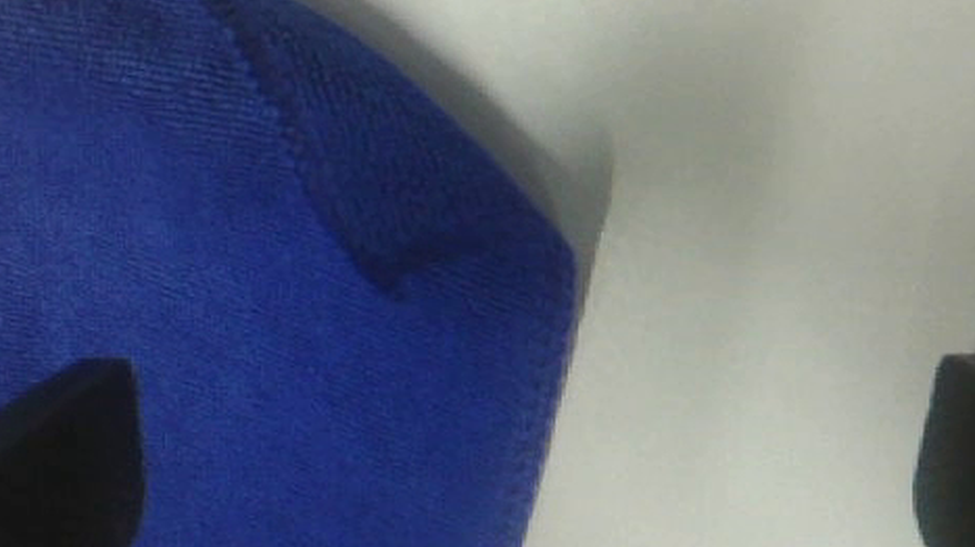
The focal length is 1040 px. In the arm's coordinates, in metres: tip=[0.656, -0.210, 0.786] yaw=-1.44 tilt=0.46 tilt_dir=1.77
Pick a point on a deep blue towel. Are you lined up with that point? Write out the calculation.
Deep blue towel: pixel (132, 155)
Going straight down, the gripper lands at: (643, 284)
Gap right in the picture ≈ -0.087 m
Gap up in the picture ≈ 0.008 m
Picture right, in the arm's axes = (cos(yaw), sin(yaw)) = (cos(-1.44), sin(-1.44)) = (0.130, -0.991)
Picture up, in the arm's axes = (-sin(yaw), cos(yaw)) = (0.991, 0.130)
Move = gap right × picture right + gap up × picture up = -0.087 × (0.130, -0.991) + 0.008 × (0.991, 0.130) = (-0.003, 0.087) m
Target = tip + move = (0.656, -0.210) + (-0.003, 0.087) = (0.653, -0.123) m
Distance to move = √((-0.003)² + 0.087²) = 0.087 m
Lined up (within 0.02 m)? 0.087 ≥ 0.02, so no
